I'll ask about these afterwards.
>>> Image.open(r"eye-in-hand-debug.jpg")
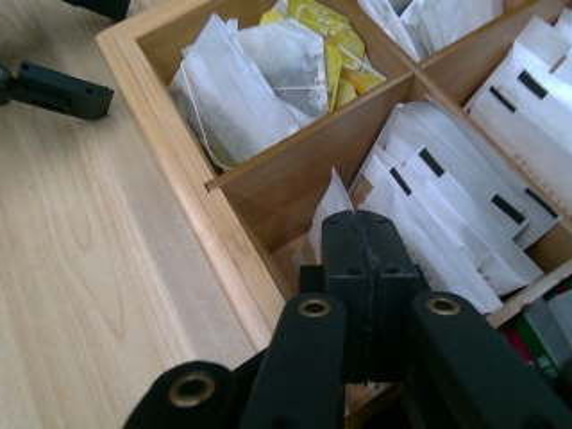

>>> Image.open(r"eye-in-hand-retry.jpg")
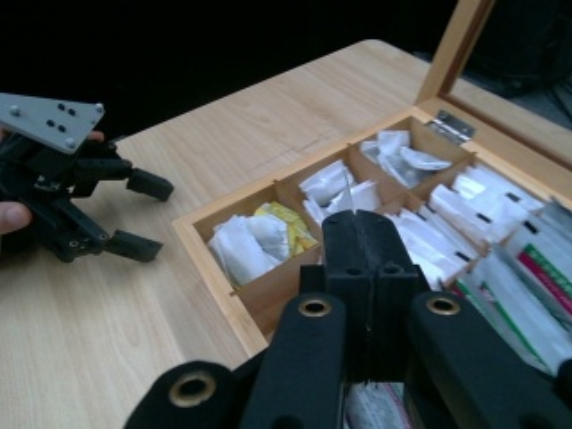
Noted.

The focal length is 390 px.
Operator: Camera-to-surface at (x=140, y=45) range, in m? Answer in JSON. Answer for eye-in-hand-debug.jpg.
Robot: {"result_m": 0.140}
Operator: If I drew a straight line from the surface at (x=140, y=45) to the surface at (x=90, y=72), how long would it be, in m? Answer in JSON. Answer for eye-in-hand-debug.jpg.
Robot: {"result_m": 0.128}
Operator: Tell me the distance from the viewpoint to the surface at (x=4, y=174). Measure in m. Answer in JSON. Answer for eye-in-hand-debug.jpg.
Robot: {"result_m": 0.226}
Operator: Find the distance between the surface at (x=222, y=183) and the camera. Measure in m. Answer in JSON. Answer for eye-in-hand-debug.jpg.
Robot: {"result_m": 0.111}
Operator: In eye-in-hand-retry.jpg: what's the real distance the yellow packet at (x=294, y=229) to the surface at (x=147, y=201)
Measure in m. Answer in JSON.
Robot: {"result_m": 0.200}
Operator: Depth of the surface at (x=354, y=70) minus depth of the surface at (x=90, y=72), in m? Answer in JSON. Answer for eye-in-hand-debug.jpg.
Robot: {"result_m": -0.114}
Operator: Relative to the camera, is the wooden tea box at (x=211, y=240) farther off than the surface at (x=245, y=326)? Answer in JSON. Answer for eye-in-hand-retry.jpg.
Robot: {"result": true}
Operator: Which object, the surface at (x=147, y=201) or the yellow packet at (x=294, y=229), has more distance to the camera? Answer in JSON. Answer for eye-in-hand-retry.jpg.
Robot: {"result": "surface at (x=147, y=201)"}
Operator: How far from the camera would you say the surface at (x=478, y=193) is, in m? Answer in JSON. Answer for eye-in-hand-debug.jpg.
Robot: {"result_m": 0.106}
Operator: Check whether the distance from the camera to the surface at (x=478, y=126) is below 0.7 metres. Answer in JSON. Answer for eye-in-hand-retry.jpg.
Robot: {"result": true}
